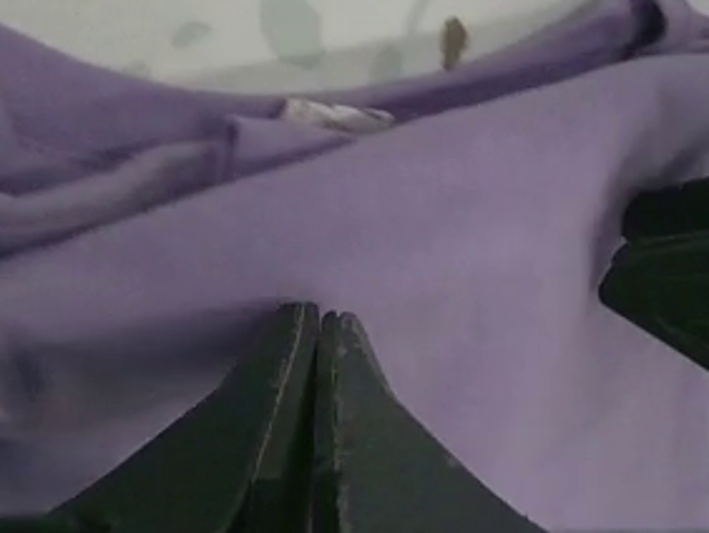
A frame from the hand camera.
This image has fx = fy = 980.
Prompt: For this image, is the camera closer to the spot at pixel (292, 428) or not, when compared with the spot at pixel (599, 214)?
Response: Yes

Prompt: How far away from the viewer does the spot at pixel (451, 28) sit (cm)?
Response: 22.2 cm

Prompt: The spot at pixel (682, 471) farther than the spot at pixel (496, 506) by (cm)?
Response: 21.0 cm

Prompt: How much more remote from the camera is the spot at pixel (516, 194) than the spot at pixel (11, 84) (cm)?
Response: 5.0 cm

Prompt: Let me check the distance from the spot at pixel (516, 194) to the spot at pixel (496, 506). Use cm.
Response: 13.4 cm

Prompt: Determine the distance from the spot at pixel (682, 471) to the spot at pixel (451, 28). Use cm.
Response: 15.0 cm

